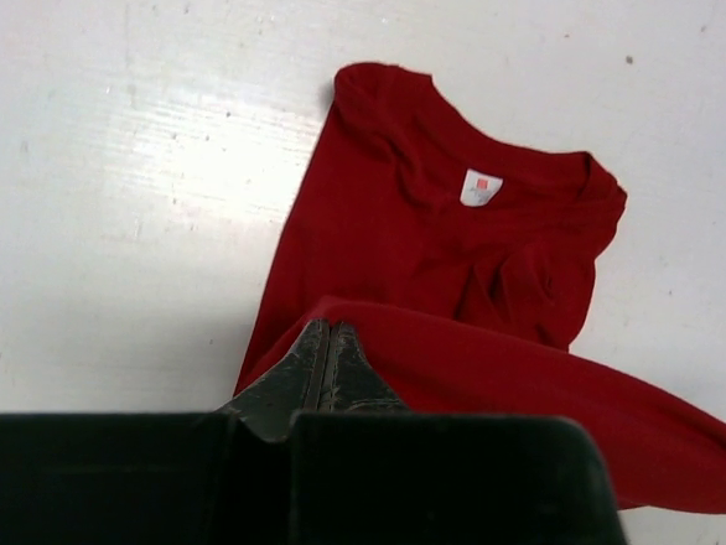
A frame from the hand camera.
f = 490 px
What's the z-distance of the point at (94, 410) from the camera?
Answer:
Roughly 0.280 m.
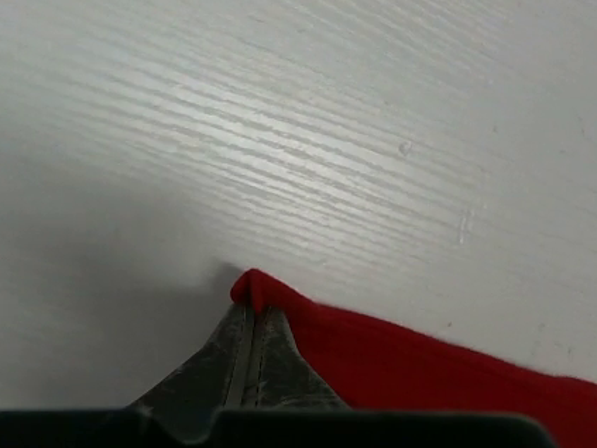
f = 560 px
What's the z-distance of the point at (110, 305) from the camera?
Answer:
Roughly 0.161 m.
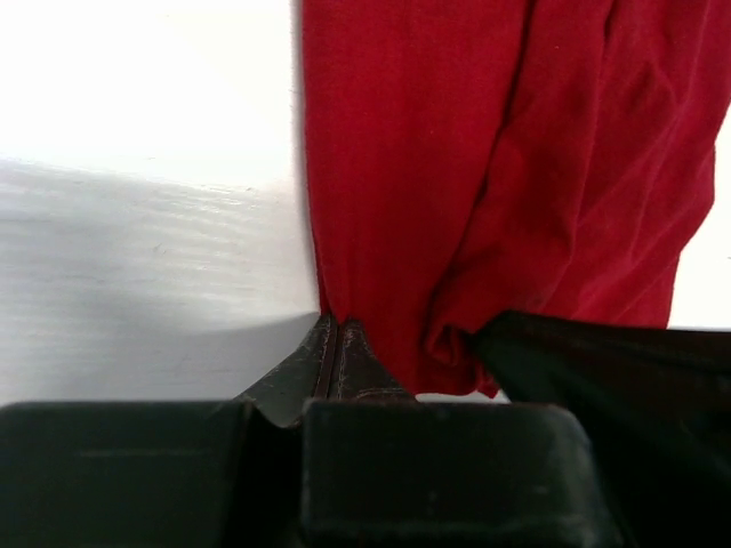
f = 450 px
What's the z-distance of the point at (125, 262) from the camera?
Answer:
Roughly 0.119 m.
